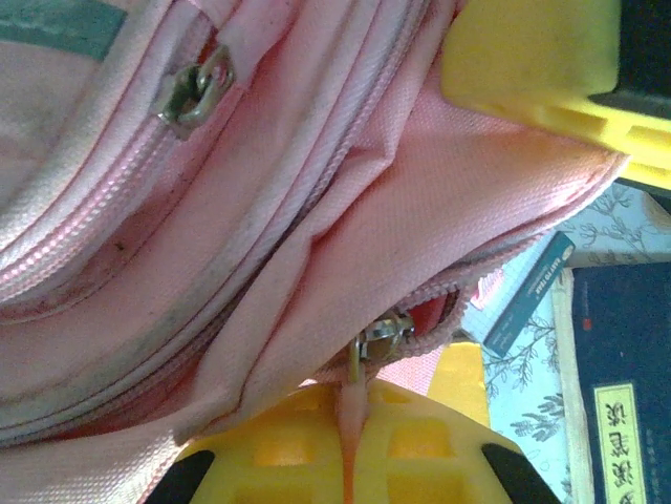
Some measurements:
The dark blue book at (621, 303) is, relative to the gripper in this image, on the right.
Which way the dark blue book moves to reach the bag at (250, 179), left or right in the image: left.
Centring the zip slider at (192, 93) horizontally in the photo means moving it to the right.
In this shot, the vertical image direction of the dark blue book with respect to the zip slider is down.
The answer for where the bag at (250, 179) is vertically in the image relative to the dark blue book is up.
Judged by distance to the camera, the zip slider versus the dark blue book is closer.
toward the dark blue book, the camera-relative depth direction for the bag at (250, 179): farther
